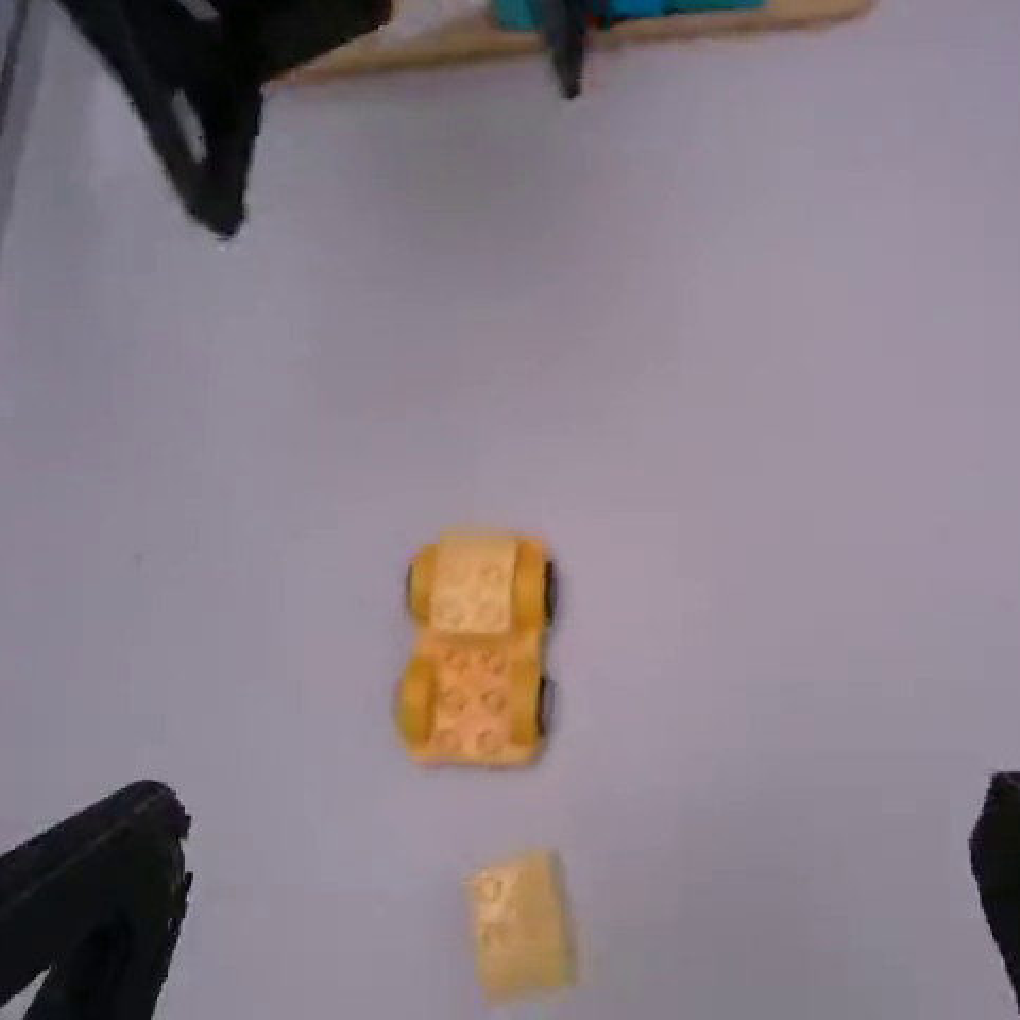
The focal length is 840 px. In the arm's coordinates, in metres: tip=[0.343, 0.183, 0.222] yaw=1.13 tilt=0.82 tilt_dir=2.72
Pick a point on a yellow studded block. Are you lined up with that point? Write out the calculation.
Yellow studded block: at (521, 925)
Where the gripper would land if lowered straight down: (601, 833)
Error right in the picture ≈ -0.030 m
Error up in the picture ≈ -0.032 m
Picture right, in the arm's axes = (cos(yaw), sin(yaw)) = (cos(1.13), sin(1.13)) = (0.427, 0.904)
Picture up, in the arm's axes = (-sin(yaw), cos(yaw)) = (-0.904, 0.427)
Move = error right · picture right + error up · picture up = -0.030 · (0.427, 0.904) + (-0.032) · (-0.904, 0.427) = (0.016, -0.041) m
Goal = tip + move = (0.343, 0.183) + (0.016, -0.041) = (0.359, 0.142) m
Distance to move = √(0.016² + (-0.041)²) = 0.044 m
Lined up (within 0.02 m)? 0.044 ≥ 0.02, so no
